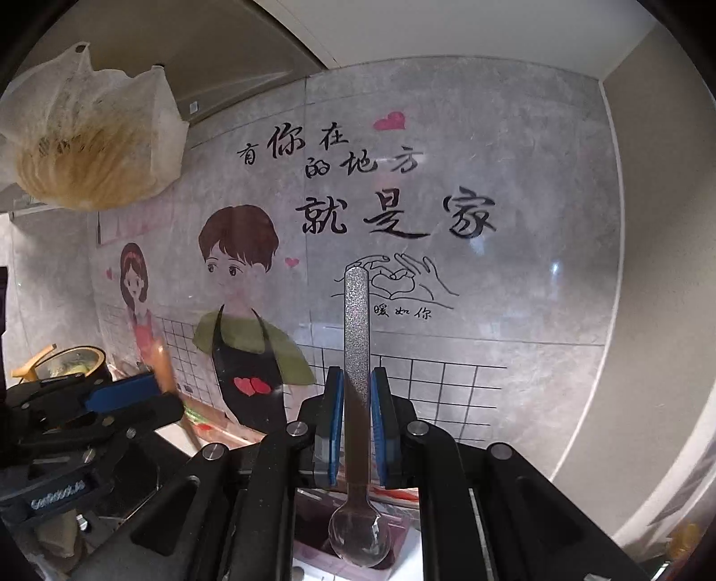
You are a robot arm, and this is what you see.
Operator: Depth check: which is nearer the camera, point <145, 397> or point <466, 303>?
A) point <466, 303>
B) point <145, 397>
Robot: B) point <145, 397>
Operator: Please determine how far apart point <377, 75> and point <593, 280> are.
A) 23.1 centimeters
B) 35.5 centimeters
Robot: B) 35.5 centimeters
Operator: What distance separates point <593, 280> from the camera?
A) 23.3 centimeters
B) 11.2 centimeters
Robot: A) 23.3 centimeters
Operator: What is the direct line distance between point <478, 250> and point <466, 303>?
A) 6.1 centimeters
B) 2.9 centimeters
Robot: A) 6.1 centimeters
